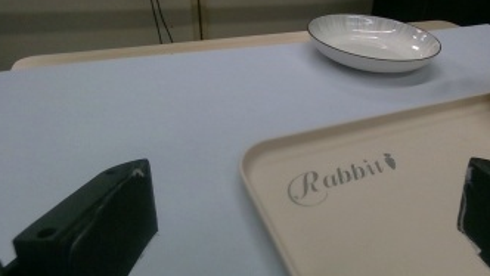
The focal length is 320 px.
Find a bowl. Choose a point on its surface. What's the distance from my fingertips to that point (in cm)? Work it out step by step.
Where the fingertips would meet: at (301, 170), depth ≈ 11.4 cm
Bowl: at (377, 45), depth ≈ 48.0 cm
Forward = object depth − fingertip depth = 48.0 − 11.4 = 36.6 cm
Right of the fingertips ≈ 14.4 cm
Down from the fingertips ≈ -16.4 cm
Straight-line distance = √(forward² + right² + down²) = √(36.6² + 14.4² + (-16.4)²) = 42.6 cm
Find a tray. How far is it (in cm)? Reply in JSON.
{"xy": [353, 183], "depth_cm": 24.7}
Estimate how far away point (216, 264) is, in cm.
19.1
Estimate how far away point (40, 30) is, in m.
1.23
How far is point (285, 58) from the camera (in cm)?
43.4
